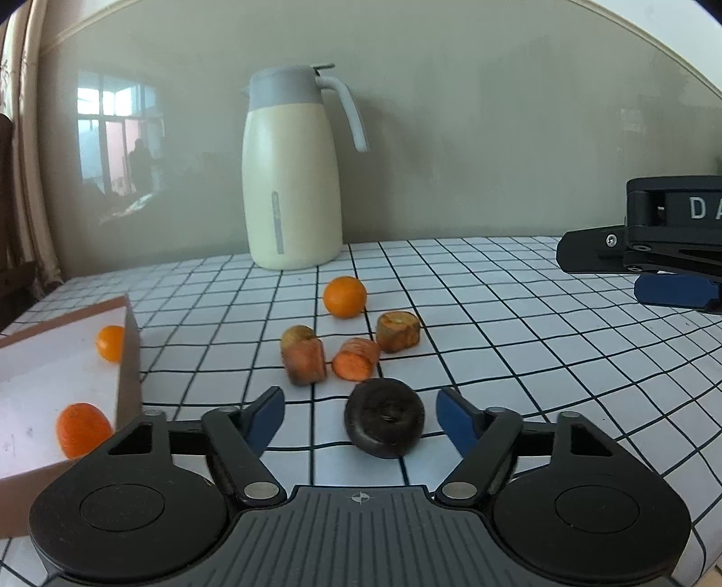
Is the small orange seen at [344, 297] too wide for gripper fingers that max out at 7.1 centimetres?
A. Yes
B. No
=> B
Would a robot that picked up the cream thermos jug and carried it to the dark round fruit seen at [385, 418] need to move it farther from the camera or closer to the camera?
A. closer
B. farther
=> A
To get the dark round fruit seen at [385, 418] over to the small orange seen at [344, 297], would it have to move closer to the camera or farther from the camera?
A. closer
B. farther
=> B
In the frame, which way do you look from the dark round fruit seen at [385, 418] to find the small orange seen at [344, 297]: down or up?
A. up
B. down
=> A
